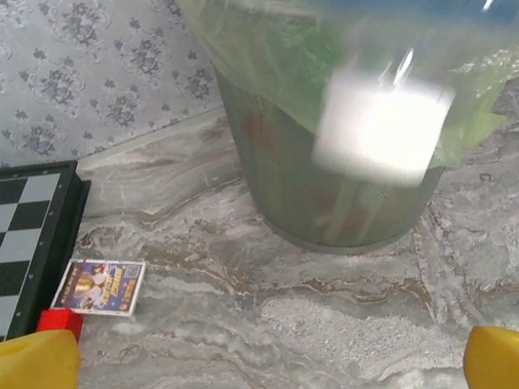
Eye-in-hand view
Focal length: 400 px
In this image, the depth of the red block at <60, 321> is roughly 0.385 metres.
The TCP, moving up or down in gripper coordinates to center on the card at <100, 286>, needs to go 0.189 metres down.
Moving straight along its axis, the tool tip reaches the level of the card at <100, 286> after 0.267 metres.
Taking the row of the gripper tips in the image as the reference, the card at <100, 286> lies above it.
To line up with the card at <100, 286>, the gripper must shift left.
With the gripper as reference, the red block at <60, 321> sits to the left.
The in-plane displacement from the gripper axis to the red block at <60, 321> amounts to 0.200 metres to the left and 0.200 metres down.
